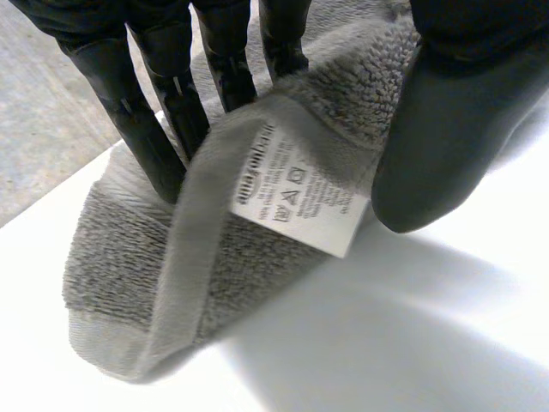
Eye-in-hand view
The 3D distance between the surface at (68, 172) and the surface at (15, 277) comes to 27.7 centimetres.
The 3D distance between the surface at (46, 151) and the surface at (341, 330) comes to 57.9 centimetres.
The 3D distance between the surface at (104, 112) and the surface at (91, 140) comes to 5.5 centimetres.
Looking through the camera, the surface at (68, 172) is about 59.0 centimetres away.
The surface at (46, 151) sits 56.6 centimetres from the camera.
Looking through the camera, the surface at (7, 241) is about 46.5 centimetres away.
